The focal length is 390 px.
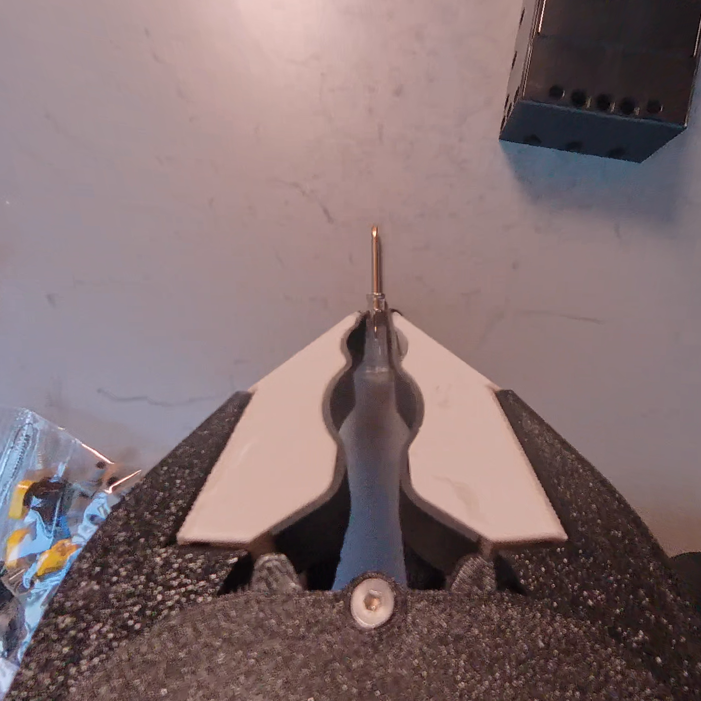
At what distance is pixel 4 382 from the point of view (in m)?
0.17

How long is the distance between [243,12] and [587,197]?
0.15 m

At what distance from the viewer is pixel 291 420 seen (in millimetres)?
89

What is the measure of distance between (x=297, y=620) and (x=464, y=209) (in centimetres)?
14.5

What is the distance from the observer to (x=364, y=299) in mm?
155

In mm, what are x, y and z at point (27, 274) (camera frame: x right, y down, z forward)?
(-129, -30, 170)

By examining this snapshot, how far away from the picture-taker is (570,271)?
0.15 meters

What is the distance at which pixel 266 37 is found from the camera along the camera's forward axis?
16.0 centimetres

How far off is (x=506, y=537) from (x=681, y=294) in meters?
0.14

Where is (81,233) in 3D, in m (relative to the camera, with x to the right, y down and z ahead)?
(-0.107, -0.047, 0.168)

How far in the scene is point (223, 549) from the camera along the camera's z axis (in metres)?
0.06

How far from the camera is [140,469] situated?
16.5 centimetres

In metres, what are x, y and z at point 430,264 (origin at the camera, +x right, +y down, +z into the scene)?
(0.033, -0.034, 0.152)

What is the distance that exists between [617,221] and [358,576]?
0.574 feet

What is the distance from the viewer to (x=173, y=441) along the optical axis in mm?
163

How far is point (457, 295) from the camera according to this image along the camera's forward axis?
0.496ft
